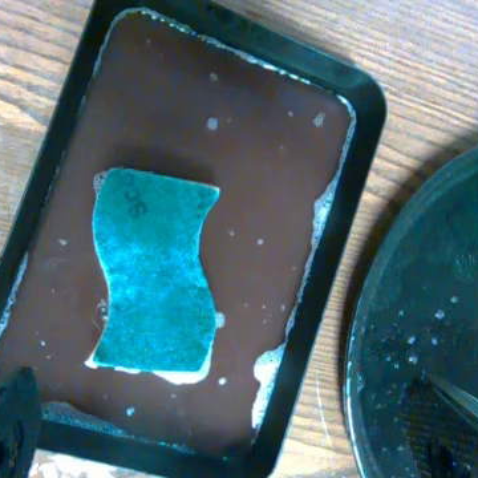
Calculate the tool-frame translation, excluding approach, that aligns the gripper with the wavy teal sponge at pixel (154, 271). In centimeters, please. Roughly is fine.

It's 4 centimeters to the left and 6 centimeters down in the gripper's frame.

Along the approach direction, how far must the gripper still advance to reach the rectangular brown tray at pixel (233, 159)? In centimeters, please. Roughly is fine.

21 centimeters ahead.

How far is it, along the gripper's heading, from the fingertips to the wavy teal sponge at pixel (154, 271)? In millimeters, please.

Approximately 148 millimeters.

